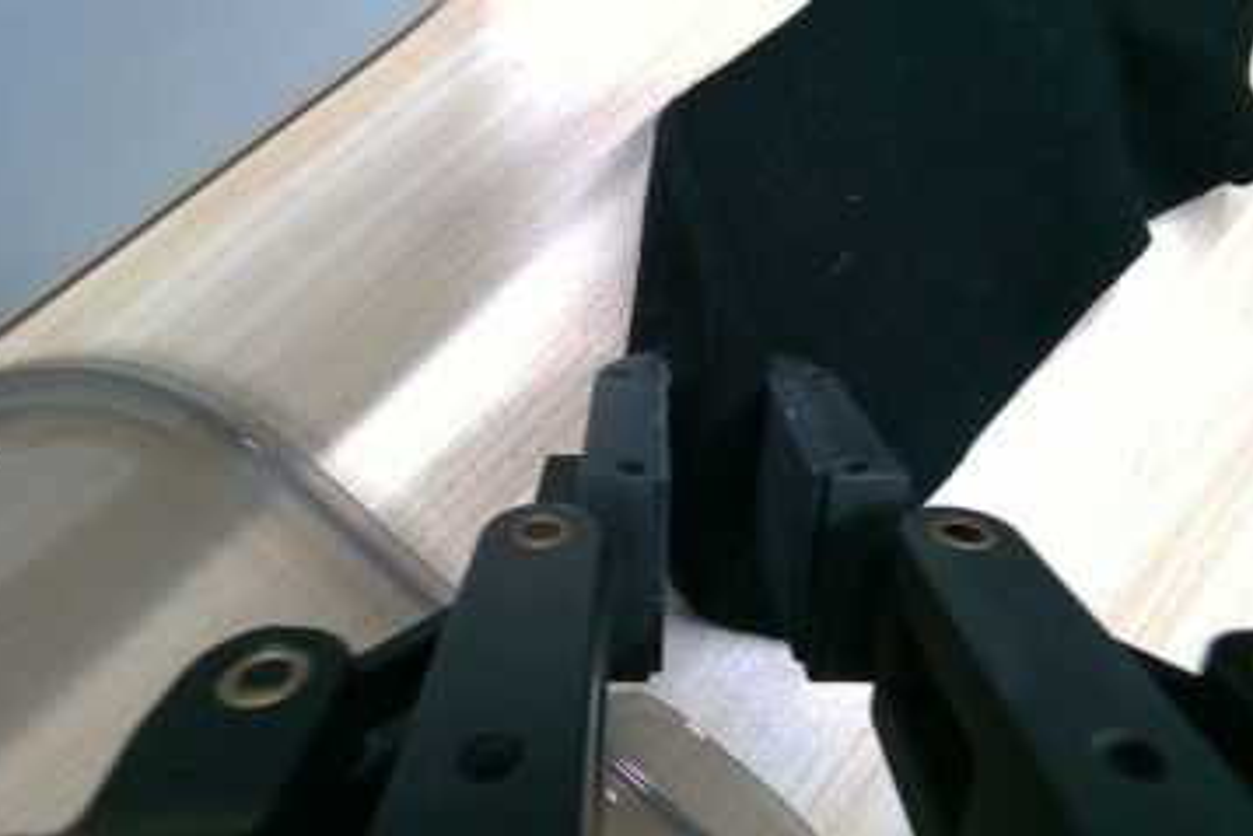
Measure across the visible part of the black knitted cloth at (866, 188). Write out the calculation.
Actual size ≈ 7.8 cm
Edges: (742, 57), (1033, 364)
Apparent size = √((1033 - 742)² + (364 - 57)²) = 423 px
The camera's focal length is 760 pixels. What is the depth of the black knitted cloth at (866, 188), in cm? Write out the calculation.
Depth = focal length · actual size / apparent size = 760 · 7.8 / 423 = 14.0 cm
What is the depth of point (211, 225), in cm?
11.8
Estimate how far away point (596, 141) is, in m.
0.14
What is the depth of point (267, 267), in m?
0.12
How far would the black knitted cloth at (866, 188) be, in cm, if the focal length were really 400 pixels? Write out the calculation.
Depth = focal length · actual size / apparent size = 400 · 7.8 / 423 = 7.4 cm
